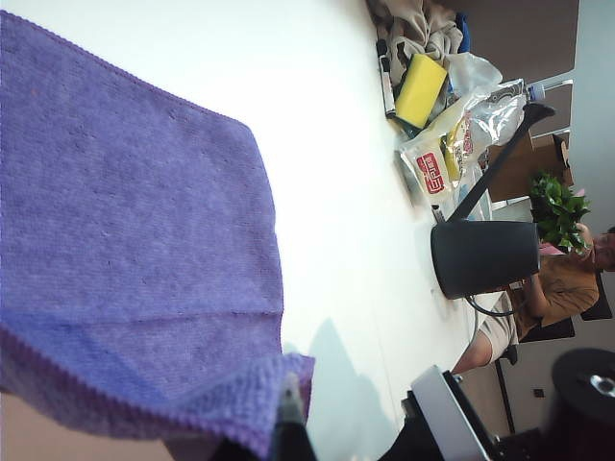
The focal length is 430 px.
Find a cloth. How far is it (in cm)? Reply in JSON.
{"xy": [415, 26], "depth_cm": 71.9}
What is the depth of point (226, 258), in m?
0.321
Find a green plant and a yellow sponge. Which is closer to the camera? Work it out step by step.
Green plant: at (558, 210), depth ~ 131.3 cm
Yellow sponge: at (426, 76), depth ~ 71.1 cm
Compare the depths: 71.1 < 131.3
Answer: yellow sponge
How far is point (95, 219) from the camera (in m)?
0.239
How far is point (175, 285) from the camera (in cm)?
27.6
